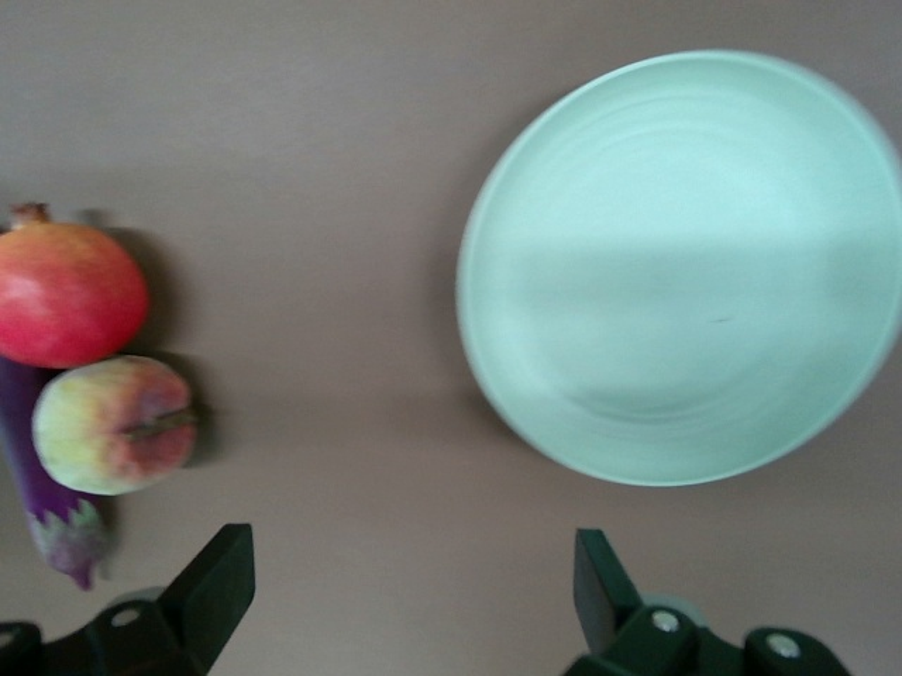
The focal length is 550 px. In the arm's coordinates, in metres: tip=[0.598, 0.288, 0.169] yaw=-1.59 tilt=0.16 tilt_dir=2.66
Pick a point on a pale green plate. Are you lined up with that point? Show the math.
Pale green plate: at (677, 268)
Going straight down, the gripper lands at: (453, 367)
Offset right in the image: about 0.124 m
Offset up in the image: about 0.059 m
Image right, in the arm's axes = (cos(yaw), sin(yaw)) = (cos(-1.59), sin(-1.59)) = (-0.019, -1.000)
Image up, in the arm's axes = (-sin(yaw), cos(yaw)) = (1.000, -0.019)
Move = offset right * image right + offset up * image up = 0.124 * (-0.019, -1.000) + 0.059 * (1.000, -0.019) = (0.057, -0.125) m
Target = tip + move = (0.598, 0.288) + (0.057, -0.125) = (0.655, 0.163) m
Distance to move = sqrt(0.057^2 + (-0.125)^2) = 0.137 m
Lined up (within 0.02 m)? 0.137 >= 0.02, so no
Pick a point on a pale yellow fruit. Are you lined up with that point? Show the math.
Pale yellow fruit: at (114, 421)
Going straight down, the gripper lands at: (453, 367)
Offset right in the image: about -0.177 m
Offset up in the image: about -0.013 m
Image right, in the arm's axes = (cos(yaw), sin(yaw)) = (cos(-1.59), sin(-1.59)) = (-0.019, -1.000)
Image up, in the arm's axes = (-sin(yaw), cos(yaw)) = (1.000, -0.019)
Move = offset right * image right + offset up * image up = -0.177 * (-0.019, -1.000) + (-0.013) * (1.000, -0.019) = (-0.010, 0.177) m
Target = tip + move = (0.598, 0.288) + (-0.010, 0.177) = (0.588, 0.465) m
Distance to move = sqrt((-0.010)^2 + 0.177^2) = 0.177 m
Lined up (within 0.02 m)? 0.177 >= 0.02, so no
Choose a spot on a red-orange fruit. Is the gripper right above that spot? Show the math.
Red-orange fruit: at (69, 293)
Going straight down, the gripper lands at: (453, 367)
Offset right in the image: about -0.182 m
Offset up in the image: about 0.057 m
Image right, in the arm's axes = (cos(yaw), sin(yaw)) = (cos(-1.59), sin(-1.59)) = (-0.019, -1.000)
Image up, in the arm's axes = (-sin(yaw), cos(yaw)) = (1.000, -0.019)
Move = offset right * image right + offset up * image up = -0.182 * (-0.019, -1.000) + 0.057 * (1.000, -0.019) = (0.060, 0.181) m
Target = tip + move = (0.598, 0.288) + (0.060, 0.181) = (0.658, 0.469) m
Distance to move = sqrt(0.060^2 + 0.181^2) = 0.191 m
Lined up (within 0.02 m)? 0.191 >= 0.02, so no
